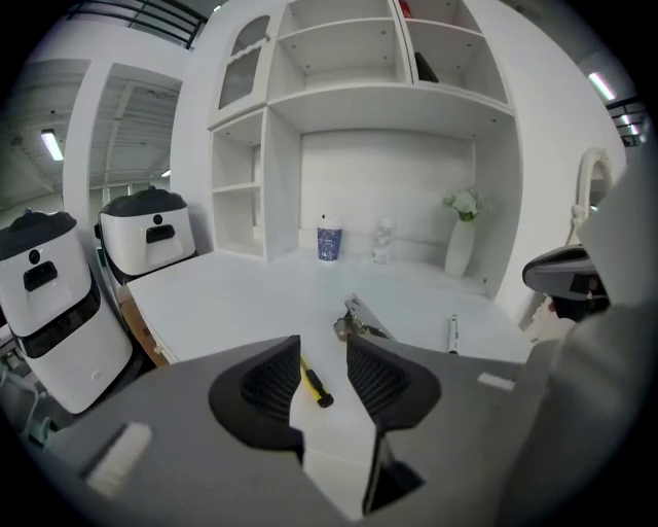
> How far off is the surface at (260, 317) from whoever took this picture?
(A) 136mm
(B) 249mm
(B) 249mm
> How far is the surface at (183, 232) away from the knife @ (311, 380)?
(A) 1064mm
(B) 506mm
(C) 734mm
(A) 1064mm
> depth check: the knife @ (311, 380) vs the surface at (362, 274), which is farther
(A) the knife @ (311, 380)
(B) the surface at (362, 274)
(B) the surface at (362, 274)
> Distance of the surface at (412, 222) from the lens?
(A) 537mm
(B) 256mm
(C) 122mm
(A) 537mm
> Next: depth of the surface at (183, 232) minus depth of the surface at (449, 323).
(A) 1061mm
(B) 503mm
(B) 503mm
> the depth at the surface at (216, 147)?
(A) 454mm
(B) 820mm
(A) 454mm
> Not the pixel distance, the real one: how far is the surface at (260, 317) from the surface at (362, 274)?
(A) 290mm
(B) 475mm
(A) 290mm
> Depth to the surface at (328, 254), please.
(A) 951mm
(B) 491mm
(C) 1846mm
(B) 491mm
